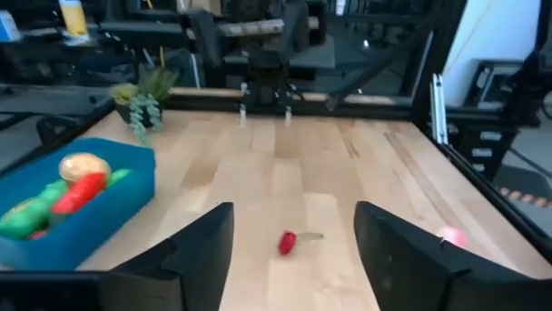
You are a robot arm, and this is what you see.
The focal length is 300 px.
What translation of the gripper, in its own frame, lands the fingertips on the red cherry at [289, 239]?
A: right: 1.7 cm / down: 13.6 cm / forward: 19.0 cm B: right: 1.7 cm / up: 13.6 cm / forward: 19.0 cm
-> A
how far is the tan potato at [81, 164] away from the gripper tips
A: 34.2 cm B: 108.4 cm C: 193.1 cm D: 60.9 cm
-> A
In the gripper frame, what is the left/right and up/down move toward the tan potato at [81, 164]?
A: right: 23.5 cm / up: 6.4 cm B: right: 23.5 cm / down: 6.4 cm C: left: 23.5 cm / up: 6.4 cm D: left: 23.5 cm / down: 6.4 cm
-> D
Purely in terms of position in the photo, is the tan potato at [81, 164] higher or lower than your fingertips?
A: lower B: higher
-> B
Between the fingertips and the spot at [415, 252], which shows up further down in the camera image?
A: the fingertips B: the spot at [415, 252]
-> B
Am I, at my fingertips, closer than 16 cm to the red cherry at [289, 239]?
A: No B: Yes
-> A
